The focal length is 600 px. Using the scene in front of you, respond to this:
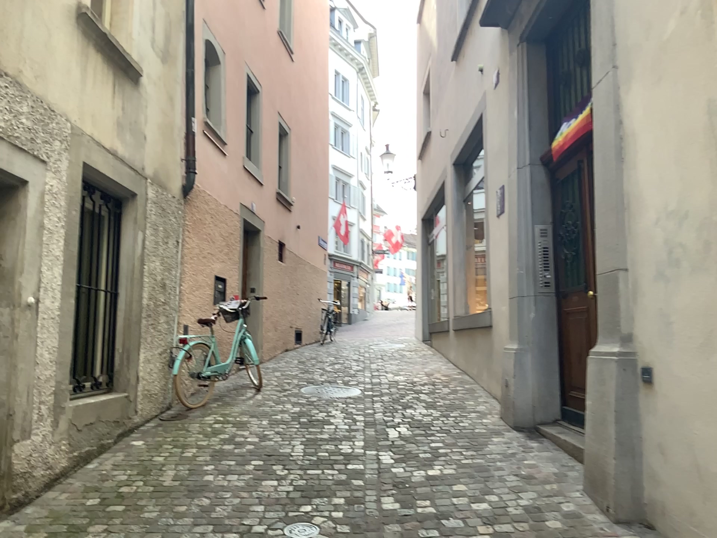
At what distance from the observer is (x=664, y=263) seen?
2.92 m

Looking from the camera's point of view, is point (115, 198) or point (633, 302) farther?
point (115, 198)

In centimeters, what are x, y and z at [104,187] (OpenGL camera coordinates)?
(-192, 63, -461)

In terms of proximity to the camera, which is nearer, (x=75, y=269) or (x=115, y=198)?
(x=75, y=269)

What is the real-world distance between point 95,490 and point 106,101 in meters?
2.79

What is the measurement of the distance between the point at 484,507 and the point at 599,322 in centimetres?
125

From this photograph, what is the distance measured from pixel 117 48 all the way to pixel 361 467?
3.68 meters

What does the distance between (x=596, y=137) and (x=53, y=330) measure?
359 cm

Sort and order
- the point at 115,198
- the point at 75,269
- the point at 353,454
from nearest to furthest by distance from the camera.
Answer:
the point at 75,269 < the point at 353,454 < the point at 115,198

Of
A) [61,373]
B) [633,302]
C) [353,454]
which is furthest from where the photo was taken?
[353,454]

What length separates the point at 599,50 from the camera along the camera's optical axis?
146 inches

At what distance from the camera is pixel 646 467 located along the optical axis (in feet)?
10.2

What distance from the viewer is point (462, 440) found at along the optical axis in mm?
4684

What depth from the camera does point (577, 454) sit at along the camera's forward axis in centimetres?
422

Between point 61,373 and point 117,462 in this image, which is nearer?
point 61,373

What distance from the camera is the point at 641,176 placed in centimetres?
319

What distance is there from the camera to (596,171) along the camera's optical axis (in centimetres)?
366

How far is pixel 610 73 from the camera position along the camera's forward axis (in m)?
3.53

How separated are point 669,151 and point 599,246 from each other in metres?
0.79

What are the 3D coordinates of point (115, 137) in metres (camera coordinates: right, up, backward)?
(-1.87, 1.04, -4.69)

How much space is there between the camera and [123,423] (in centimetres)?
490

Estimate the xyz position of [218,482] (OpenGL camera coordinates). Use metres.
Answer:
(-0.86, -1.37, -3.84)

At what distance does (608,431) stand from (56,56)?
13.0 feet
